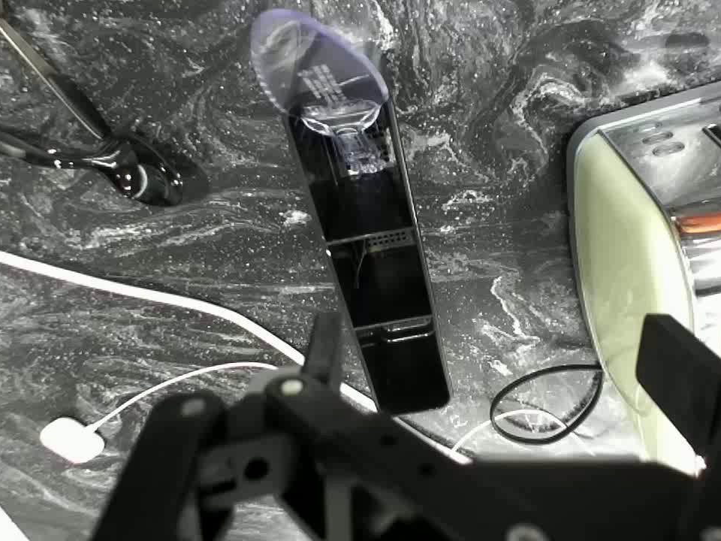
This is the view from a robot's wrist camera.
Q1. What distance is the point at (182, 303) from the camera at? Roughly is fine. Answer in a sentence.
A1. It's about 53 cm away.

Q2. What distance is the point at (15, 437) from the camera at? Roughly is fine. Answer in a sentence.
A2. It's about 65 cm away.

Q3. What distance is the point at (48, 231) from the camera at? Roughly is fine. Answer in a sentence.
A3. It's about 49 cm away.

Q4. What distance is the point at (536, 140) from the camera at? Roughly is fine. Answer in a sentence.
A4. It's about 43 cm away.

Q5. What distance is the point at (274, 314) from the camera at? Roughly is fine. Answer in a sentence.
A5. It's about 54 cm away.

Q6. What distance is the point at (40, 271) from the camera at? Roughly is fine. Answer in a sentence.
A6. It's about 51 cm away.

